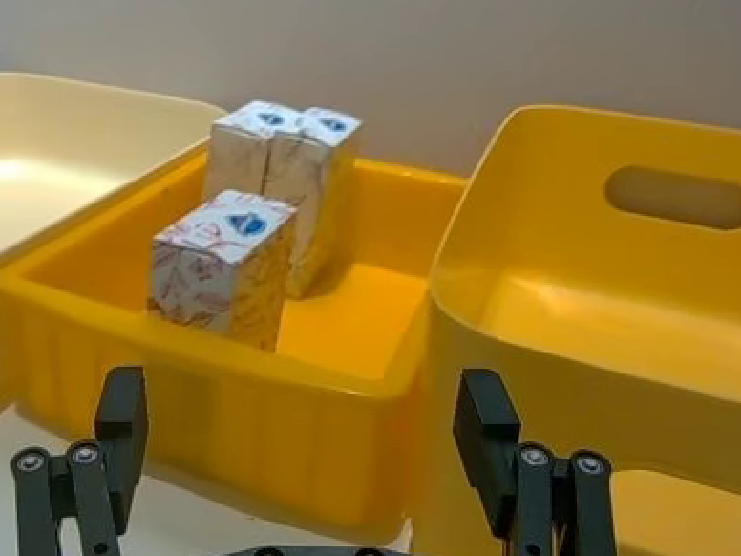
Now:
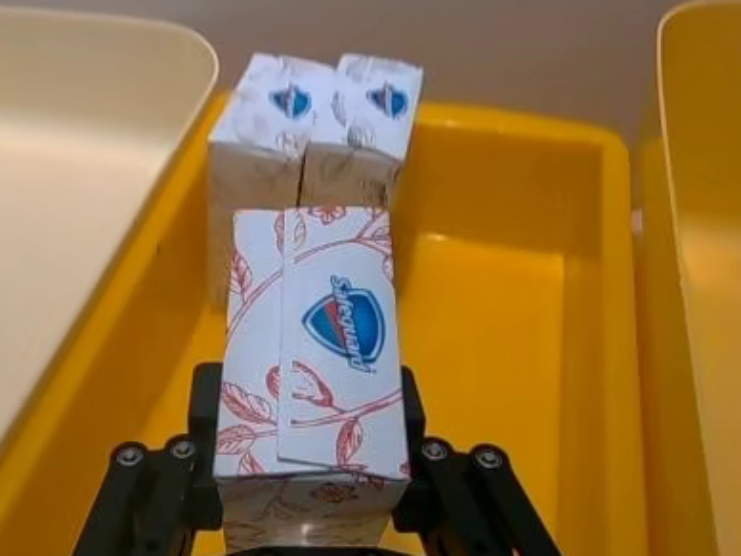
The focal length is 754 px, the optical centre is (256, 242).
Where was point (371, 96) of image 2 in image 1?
[322, 121]
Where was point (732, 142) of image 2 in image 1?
[578, 212]
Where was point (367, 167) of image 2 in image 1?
[310, 151]
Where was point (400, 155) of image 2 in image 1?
[332, 145]
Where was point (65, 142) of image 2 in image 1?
[110, 185]
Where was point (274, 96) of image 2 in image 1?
[260, 115]
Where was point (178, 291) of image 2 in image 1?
hidden
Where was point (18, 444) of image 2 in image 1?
[51, 240]
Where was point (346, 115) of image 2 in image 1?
[302, 124]
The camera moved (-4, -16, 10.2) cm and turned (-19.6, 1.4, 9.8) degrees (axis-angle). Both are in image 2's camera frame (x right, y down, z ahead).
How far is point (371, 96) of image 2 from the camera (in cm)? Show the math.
Same point in image 1: (322, 121)
Lens distortion: small
Corrected for the turn = (322, 121) rotated by (19.6, -1.4, -9.8) degrees = (262, -179)
Parallax in y = -179 - 96 = -275 px
Pixels from centre = -179 - 242 = -421 px
Depth = (focal length × move down - pixels from centre × move ahead) / parallax = (754 × (-16) - (-421) × 10.2) / (-275) = (-12064 - (-4294.2)) / (-275) = -7769.8 / (-275) = 28.3 cm
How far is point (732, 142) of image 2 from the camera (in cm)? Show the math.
Same point in image 1: (578, 212)
Lens distortion: small
Corrected for the turn = (578, 212) rotated by (19.6, -1.4, -9.8) degrees = (550, -117)
Parallax in y = -117 - 142 = -259 px
Pixels from centre = -117 - 242 = -359 px
Depth = (focal length × move down - pixels from centre × move ahead) / parallax = (754 × (-16) - (-359) × 10.2) / (-259) = (-12064 - (-3661.8)) / (-259) = -8402.2 / (-259) = 32.4 cm
